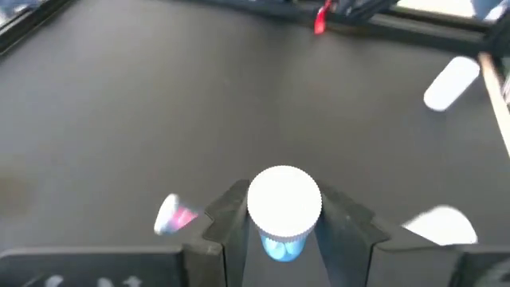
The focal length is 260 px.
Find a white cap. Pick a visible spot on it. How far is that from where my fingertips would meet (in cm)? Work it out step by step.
Where the fingertips would meet: at (281, 190), depth ≈ 11.0 cm
White cap: at (284, 192), depth ≈ 9.2 cm
Ahead = object depth − fingertip depth = 9.2 − 11.0 = -1.8 cm
Right of the fingertips ≈ -0.1 cm
Down from the fingertips ≈ -0.2 cm
Straight-line distance = √(ahead² + right² + down²) = √((-1.8)² + (-0.1)² + (-0.2)²) = 1.8 cm
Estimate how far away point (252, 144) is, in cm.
30.4
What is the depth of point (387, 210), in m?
0.267
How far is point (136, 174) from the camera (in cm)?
27.8
